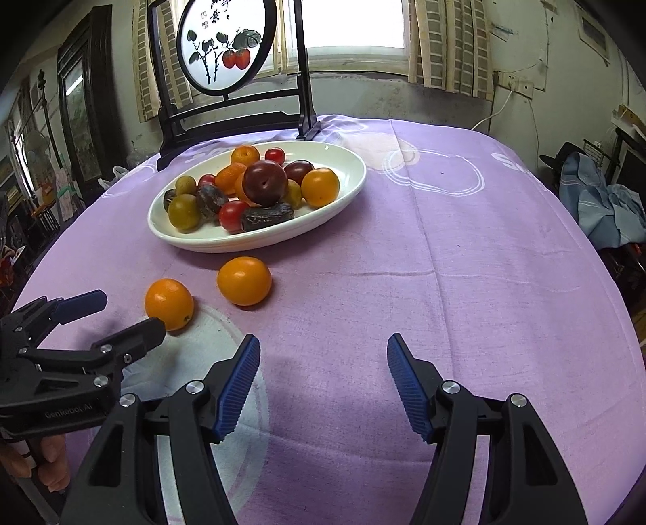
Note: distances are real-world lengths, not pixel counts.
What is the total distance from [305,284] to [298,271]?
15mm

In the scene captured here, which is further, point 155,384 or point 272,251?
point 272,251

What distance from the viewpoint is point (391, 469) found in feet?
0.312

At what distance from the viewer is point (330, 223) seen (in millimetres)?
234

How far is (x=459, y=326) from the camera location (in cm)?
14.9

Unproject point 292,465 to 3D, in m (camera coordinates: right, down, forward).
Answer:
(-0.017, 0.098, 0.100)

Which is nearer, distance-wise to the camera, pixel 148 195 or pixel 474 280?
pixel 474 280

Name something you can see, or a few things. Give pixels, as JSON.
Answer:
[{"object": "plate", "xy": [351, 190]}]

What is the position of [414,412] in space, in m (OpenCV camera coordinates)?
(0.033, 0.050, 0.077)

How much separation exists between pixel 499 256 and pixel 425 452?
17.7 centimetres

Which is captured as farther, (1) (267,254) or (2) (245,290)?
(1) (267,254)

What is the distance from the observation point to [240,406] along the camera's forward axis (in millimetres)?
84

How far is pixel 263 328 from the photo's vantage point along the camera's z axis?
0.528ft

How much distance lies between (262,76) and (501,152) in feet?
3.196

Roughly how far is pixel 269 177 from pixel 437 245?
0.156m

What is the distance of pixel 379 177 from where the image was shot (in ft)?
0.962

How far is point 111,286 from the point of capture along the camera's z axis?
19.6cm

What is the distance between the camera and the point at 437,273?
7.22 inches
